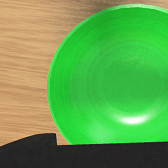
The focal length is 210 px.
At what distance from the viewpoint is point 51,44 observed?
0.290 metres

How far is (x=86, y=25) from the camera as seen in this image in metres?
0.233

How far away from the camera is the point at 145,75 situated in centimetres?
27.6

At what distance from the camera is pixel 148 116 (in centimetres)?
28.9

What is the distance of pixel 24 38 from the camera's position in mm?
294

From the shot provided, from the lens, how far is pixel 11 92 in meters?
0.317

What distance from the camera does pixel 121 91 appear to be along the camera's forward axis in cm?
28.7

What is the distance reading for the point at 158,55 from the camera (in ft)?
0.870

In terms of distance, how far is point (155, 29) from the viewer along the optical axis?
0.243m
